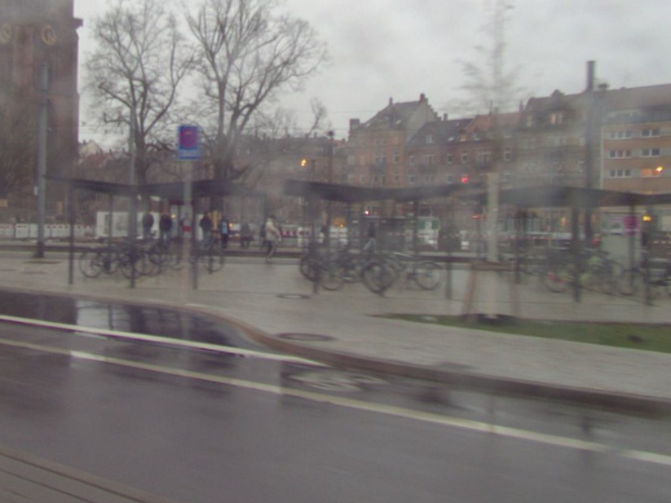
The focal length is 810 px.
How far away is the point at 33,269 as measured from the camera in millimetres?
24225

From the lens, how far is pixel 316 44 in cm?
6232

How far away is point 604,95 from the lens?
96.3ft

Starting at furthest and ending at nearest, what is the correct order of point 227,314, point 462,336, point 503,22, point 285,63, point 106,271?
1. point 285,63
2. point 106,271
3. point 503,22
4. point 227,314
5. point 462,336

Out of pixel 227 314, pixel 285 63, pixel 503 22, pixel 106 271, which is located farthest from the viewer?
pixel 285 63

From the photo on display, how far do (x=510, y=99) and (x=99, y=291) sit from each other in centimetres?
918

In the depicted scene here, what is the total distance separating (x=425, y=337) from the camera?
11.6 metres

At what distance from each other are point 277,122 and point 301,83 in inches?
152

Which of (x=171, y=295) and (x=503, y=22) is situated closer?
(x=503, y=22)

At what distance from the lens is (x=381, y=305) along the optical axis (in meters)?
17.7

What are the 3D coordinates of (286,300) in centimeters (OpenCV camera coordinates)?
(-113, 105, 1820)

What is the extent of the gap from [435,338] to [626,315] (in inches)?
297

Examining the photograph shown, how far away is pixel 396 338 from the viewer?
37.1 feet

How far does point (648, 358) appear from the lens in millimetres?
10621

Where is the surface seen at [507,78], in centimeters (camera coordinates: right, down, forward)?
(281, -282, 1424)

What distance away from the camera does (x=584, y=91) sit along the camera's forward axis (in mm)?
29765

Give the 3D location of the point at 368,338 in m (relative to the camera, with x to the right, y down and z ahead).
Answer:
(0.38, 1.09, 10.93)

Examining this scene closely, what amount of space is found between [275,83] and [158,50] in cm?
1277

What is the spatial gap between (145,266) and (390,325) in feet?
30.9

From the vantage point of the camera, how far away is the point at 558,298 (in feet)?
67.1

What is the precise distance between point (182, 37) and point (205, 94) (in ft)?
31.0

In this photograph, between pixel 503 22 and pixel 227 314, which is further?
pixel 503 22

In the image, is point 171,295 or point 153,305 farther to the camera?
point 171,295
